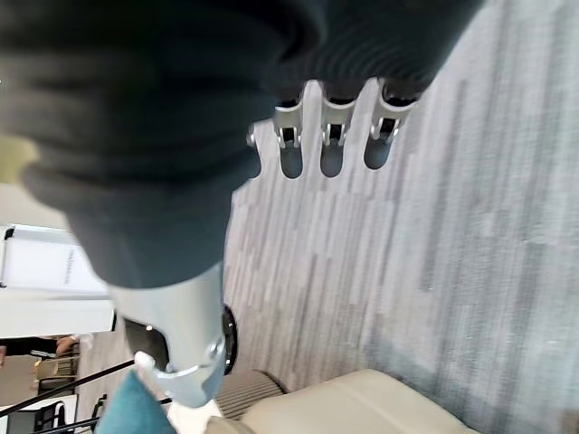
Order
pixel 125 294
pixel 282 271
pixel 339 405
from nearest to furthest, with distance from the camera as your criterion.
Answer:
1. pixel 125 294
2. pixel 339 405
3. pixel 282 271

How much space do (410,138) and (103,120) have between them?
2.767 feet

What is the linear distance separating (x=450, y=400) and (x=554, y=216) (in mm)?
419

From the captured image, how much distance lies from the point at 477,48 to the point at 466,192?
1.131 feet

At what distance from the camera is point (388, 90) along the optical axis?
117mm

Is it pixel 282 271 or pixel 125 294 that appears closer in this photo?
pixel 125 294

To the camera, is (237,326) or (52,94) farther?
(237,326)

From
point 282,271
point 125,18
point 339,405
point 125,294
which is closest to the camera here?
point 125,18

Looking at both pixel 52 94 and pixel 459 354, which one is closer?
pixel 52 94

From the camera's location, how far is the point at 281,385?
38.27 inches

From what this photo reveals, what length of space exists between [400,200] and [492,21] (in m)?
0.45

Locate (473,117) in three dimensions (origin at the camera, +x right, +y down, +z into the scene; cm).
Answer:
(45.0, -26.3, 65.5)

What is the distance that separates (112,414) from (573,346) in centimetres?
74.7

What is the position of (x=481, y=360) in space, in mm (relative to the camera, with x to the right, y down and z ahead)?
(414, 259, 578)

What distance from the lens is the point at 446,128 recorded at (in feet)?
2.28

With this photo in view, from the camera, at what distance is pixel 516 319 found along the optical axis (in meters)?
0.55

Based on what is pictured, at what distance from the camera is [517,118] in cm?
59.2

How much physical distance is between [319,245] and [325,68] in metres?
0.88

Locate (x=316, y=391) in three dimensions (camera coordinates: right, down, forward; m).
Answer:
(0.073, 0.295, 0.532)

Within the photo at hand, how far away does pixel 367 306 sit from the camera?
77.9cm

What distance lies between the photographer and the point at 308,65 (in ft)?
0.23

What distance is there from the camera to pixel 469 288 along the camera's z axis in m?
0.61

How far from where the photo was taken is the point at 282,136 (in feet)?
0.51
